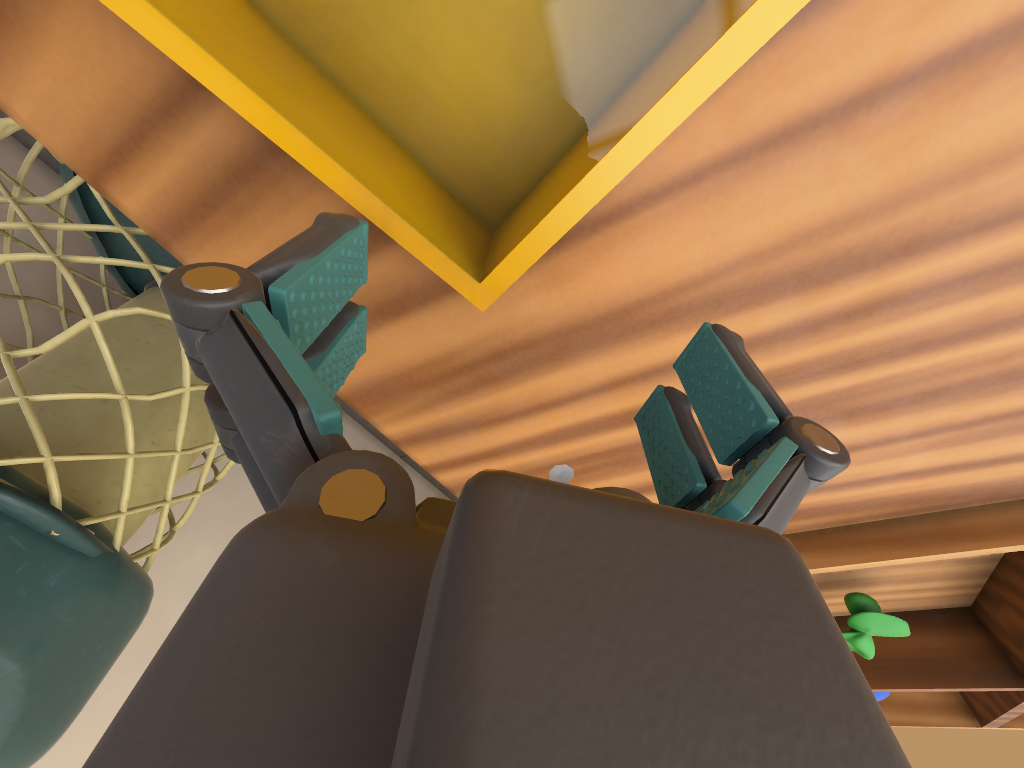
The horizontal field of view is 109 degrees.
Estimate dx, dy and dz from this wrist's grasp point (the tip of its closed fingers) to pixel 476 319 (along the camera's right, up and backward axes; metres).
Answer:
(-0.026, 0.022, -0.092)

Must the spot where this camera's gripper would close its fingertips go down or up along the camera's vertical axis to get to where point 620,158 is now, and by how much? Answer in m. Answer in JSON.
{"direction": "up", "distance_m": 0.051}

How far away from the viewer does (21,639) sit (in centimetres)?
35.6

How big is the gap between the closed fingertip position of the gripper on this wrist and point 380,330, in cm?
13.7

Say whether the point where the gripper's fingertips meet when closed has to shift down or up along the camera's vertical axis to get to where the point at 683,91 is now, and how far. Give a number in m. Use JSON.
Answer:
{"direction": "up", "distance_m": 0.063}

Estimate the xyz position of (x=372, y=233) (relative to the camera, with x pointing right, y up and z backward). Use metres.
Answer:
(-0.073, 0.079, -0.195)

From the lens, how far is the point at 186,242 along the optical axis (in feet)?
0.67

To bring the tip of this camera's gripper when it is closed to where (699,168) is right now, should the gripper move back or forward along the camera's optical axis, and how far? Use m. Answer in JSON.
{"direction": "forward", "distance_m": 0.030}

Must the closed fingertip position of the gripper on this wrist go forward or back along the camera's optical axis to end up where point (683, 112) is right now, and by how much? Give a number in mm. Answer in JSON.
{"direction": "back", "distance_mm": 30}

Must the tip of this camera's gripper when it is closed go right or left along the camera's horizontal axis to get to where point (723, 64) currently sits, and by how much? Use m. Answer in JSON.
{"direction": "right", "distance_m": 0.051}

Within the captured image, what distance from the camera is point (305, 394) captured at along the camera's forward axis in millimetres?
60

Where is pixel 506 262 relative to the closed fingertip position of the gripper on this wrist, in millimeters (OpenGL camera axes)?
(-7, 28, -3)

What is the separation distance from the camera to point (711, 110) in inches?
5.95

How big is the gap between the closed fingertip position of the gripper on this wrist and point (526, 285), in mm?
84

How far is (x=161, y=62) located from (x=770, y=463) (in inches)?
10.23

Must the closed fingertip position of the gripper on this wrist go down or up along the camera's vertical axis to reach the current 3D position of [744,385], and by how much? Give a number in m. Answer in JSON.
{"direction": "down", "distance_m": 0.018}

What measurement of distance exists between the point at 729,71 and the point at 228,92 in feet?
0.46

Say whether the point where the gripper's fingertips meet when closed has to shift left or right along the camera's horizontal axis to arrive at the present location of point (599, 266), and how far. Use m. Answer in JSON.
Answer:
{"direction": "right", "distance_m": 0.042}

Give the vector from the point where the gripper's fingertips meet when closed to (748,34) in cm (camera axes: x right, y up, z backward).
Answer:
(5.5, 7.0, 4.2)
